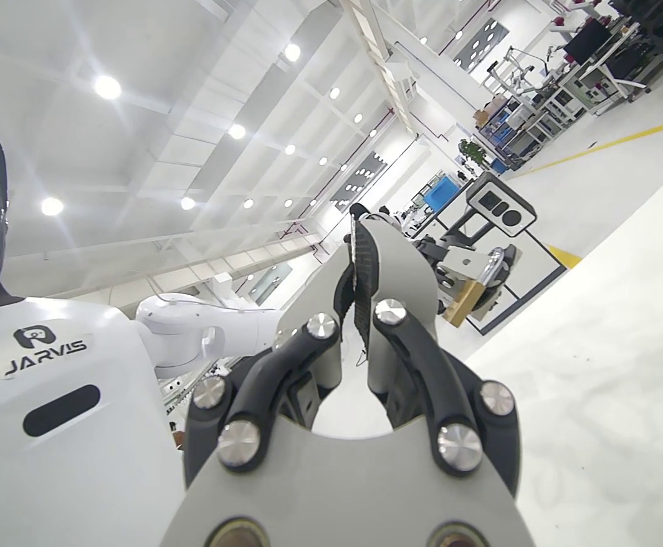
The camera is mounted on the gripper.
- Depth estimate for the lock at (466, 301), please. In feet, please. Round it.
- 1 ft
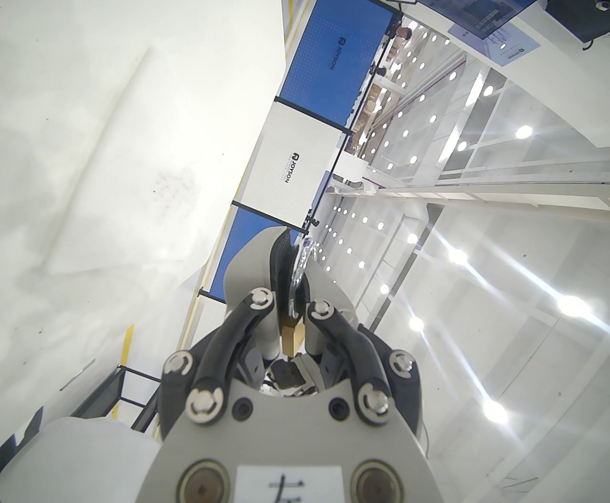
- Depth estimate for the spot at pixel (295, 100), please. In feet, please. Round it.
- 9 ft
